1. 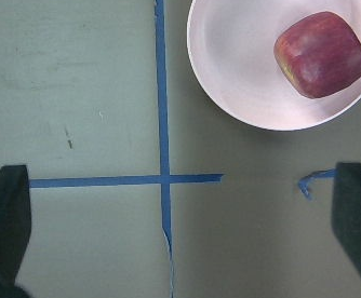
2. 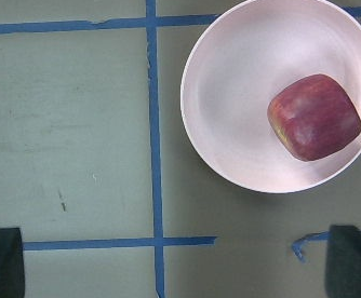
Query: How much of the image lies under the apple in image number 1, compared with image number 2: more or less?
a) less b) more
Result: b) more
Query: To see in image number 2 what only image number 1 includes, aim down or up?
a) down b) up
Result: a) down
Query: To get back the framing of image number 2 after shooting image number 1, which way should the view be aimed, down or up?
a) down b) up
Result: b) up
